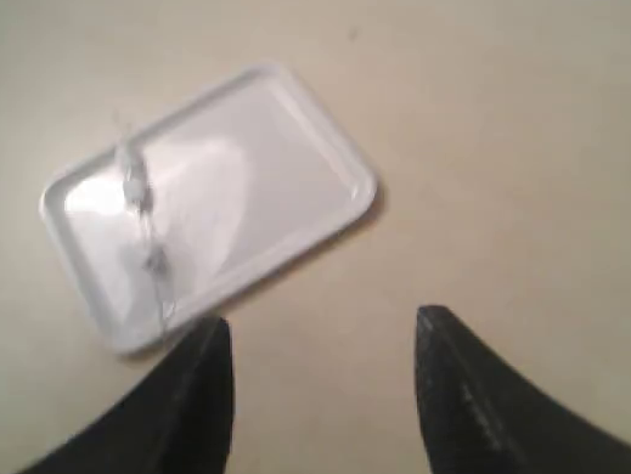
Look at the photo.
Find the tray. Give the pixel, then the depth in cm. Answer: (294, 170), 50.4cm
